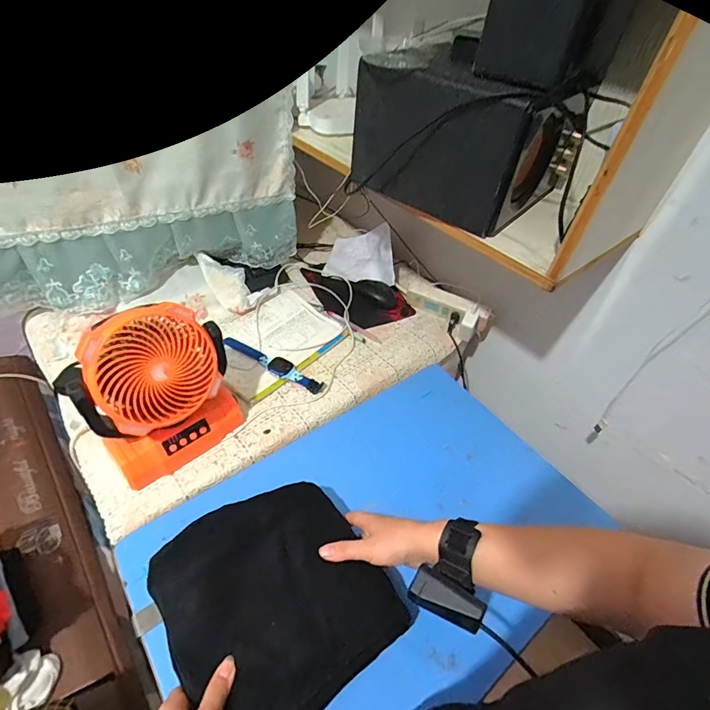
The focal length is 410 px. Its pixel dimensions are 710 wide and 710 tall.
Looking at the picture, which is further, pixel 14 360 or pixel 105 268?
pixel 14 360

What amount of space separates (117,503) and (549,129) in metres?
0.805

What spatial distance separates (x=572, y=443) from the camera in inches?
37.28

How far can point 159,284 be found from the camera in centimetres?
87.9

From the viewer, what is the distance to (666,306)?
0.706 m

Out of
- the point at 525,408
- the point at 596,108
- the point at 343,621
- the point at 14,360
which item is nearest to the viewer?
the point at 343,621

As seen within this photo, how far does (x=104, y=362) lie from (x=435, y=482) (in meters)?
0.493

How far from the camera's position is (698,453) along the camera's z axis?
0.735 metres

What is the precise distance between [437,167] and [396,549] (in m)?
0.493

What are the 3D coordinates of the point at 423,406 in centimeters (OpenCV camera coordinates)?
(12.7, 9.5, 76.1)

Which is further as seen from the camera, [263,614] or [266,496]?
[266,496]

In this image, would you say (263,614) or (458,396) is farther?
(458,396)

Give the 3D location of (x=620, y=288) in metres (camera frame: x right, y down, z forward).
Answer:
(0.491, -0.123, 0.758)

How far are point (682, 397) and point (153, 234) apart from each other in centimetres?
101.6

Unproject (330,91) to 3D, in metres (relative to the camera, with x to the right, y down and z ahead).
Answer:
(-0.054, -0.575, 0.895)

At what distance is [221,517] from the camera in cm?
47.2

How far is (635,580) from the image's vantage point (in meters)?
0.321

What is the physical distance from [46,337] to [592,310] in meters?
1.087

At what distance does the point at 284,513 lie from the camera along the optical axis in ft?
1.589

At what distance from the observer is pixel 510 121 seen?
471 mm

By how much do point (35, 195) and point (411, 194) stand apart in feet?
2.033

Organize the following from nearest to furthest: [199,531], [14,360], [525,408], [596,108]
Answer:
[199,531] < [596,108] < [525,408] < [14,360]

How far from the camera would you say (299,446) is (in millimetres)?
702
